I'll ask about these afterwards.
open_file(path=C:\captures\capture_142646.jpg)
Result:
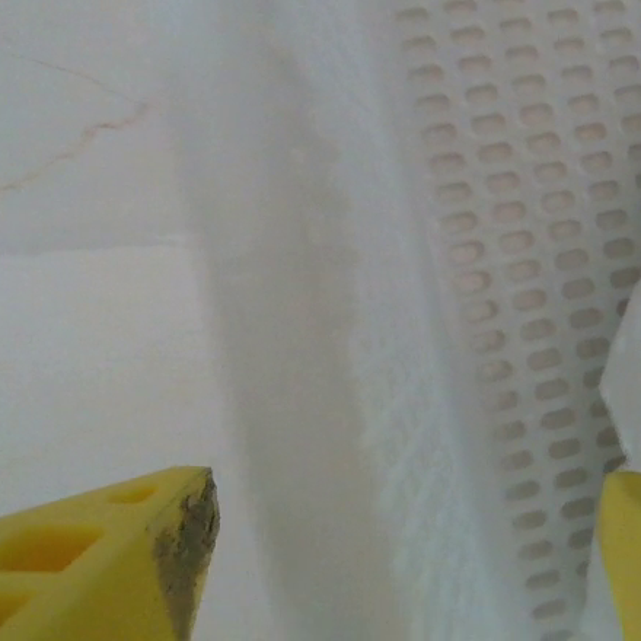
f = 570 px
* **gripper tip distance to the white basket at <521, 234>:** 4.3 in
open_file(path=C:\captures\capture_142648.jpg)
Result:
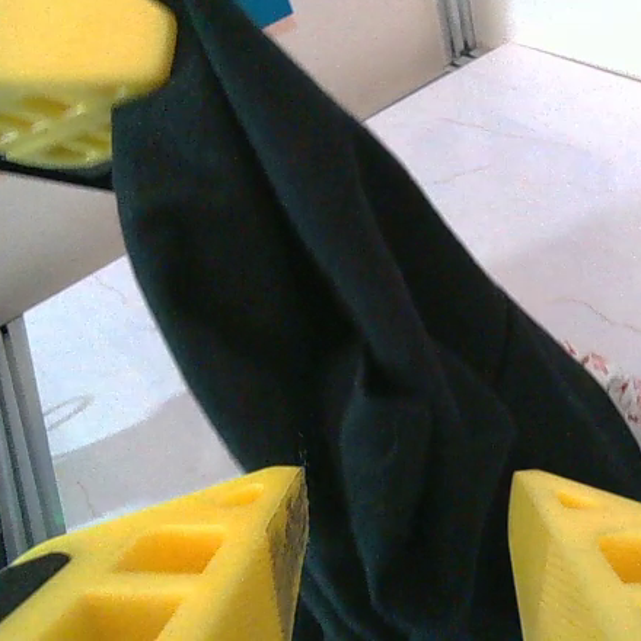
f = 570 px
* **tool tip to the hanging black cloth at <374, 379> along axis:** 1.2 in
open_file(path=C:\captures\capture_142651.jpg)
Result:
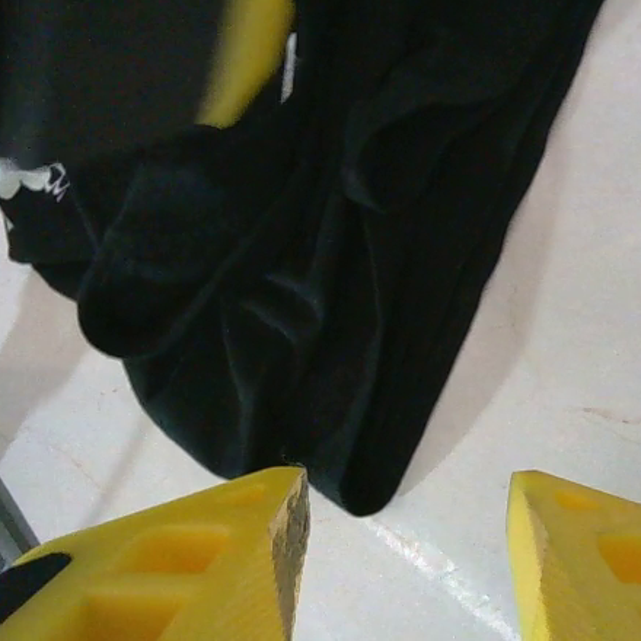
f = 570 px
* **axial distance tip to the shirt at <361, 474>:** 3.4 in
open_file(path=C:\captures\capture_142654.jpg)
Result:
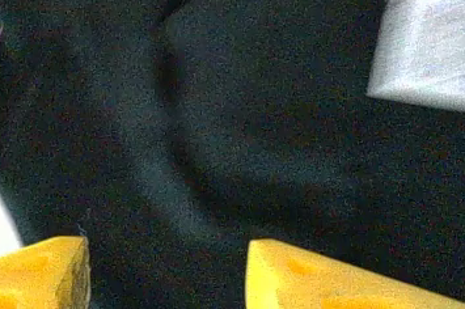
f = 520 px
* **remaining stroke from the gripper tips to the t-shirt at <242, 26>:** 2.9 in
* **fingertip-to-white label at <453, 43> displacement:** Right 2.8 in; up 0.9 in; forward 1.9 in
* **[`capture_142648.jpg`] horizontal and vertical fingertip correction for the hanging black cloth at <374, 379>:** Left 0.3 in; up 0.1 in
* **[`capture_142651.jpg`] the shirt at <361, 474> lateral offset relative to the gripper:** Left 0.7 in
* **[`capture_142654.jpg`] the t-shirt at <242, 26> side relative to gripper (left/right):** Right
